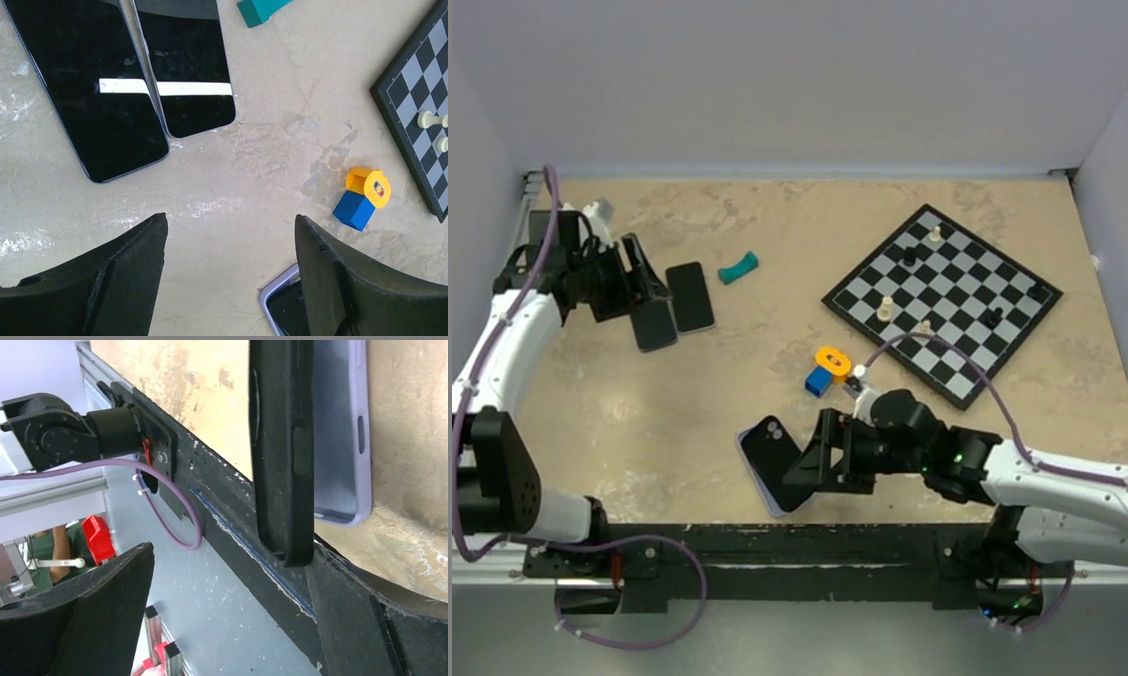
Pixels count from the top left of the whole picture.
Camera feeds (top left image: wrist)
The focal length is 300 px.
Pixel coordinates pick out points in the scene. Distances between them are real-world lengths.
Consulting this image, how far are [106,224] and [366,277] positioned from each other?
0.239m

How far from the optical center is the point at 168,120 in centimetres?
26.5

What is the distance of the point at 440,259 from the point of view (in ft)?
1.891

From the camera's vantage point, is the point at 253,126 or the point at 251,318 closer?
the point at 253,126

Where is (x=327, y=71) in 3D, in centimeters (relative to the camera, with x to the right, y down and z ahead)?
(12.1, -11.2, 34.3)

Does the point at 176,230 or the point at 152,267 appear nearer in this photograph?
the point at 152,267

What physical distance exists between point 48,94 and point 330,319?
0.752ft

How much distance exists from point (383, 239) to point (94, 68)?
0.464 m

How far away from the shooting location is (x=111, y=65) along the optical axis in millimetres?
236

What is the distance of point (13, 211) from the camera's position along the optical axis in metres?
0.235

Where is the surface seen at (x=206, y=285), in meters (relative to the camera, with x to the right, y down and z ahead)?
(-0.018, 0.128, 0.328)

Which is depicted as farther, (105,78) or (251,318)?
(251,318)

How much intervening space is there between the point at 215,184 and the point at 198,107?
80mm

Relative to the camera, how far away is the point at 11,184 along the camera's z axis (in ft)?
0.758

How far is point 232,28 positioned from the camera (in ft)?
0.923

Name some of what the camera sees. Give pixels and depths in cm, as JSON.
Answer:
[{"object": "blue-and-orange toy block", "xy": [363, 197], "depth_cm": 37.3}]

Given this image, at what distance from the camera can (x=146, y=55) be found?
0.253 meters

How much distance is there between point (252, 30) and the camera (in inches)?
11.45
